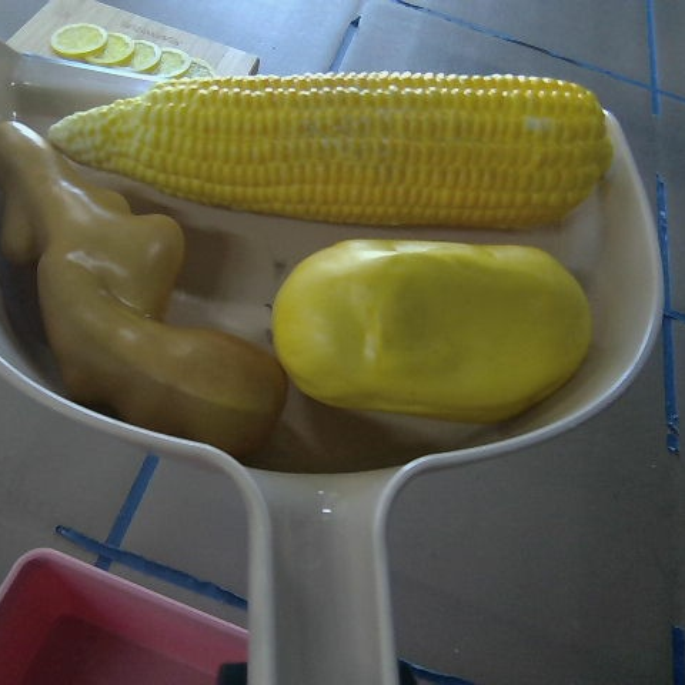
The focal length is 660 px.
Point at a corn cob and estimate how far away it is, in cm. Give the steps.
Pixel: (380, 149)
Endpoints: (53, 143), (611, 152)
Apparent span = √((611 − 53)² + (152 − 143)²) = 558 px
Physical span ≈ 18.0 cm
Depth = focal length × physical span ÷ apparent span = 660 × 18.0 ÷ 558 = 21.3 cm
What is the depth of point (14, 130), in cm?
21.0
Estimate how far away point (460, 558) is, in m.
0.47
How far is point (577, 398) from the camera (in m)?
0.18
